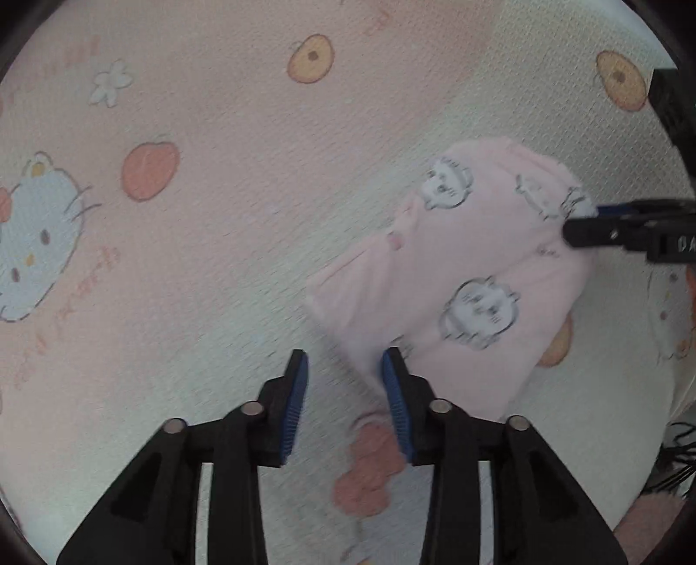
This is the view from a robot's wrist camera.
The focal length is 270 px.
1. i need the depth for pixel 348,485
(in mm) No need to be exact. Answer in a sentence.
Its depth is about 110 mm.
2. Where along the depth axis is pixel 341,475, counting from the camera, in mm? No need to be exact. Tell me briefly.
112 mm or so.
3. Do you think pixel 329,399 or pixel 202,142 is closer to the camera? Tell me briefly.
Looks like pixel 329,399.
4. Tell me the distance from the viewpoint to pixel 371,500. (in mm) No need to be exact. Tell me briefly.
Approximately 104 mm.
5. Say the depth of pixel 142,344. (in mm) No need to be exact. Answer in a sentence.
That's 143 mm.
